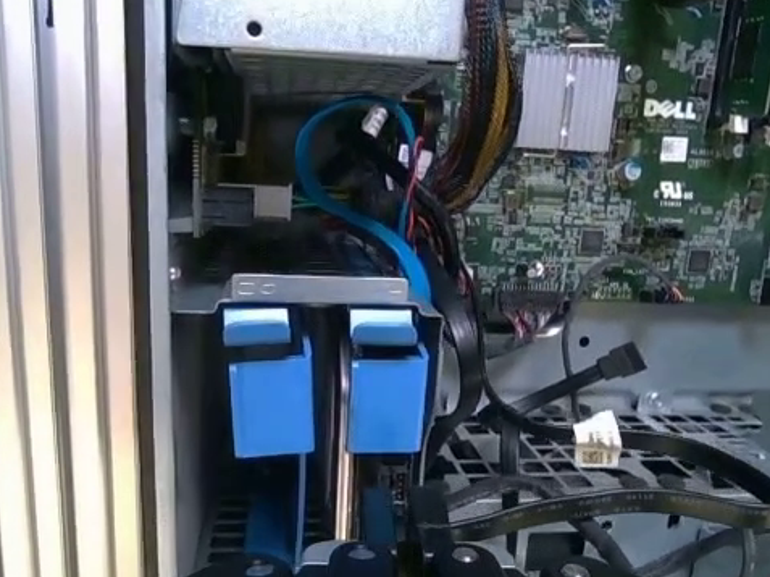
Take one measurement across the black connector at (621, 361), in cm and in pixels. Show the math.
Physical size ≈ 1.8 cm
Edges: (601, 371), (639, 354)
Size in pixels = √((639 − 601)² + (371 − 354)²) = 42 px
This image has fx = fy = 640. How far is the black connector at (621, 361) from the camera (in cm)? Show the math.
Distance from the camera = focal length × physical size ÷ size in pixels = 640 × 1.8 ÷ 42 = 27.4 cm
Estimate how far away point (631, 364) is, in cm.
28.9
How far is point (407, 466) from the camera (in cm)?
17.9
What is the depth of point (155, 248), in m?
0.140
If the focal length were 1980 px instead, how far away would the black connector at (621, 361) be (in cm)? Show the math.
Distance from the camera = focal length × physical size ÷ size in pixels = 1980 × 1.8 ÷ 42 = 84.9 cm
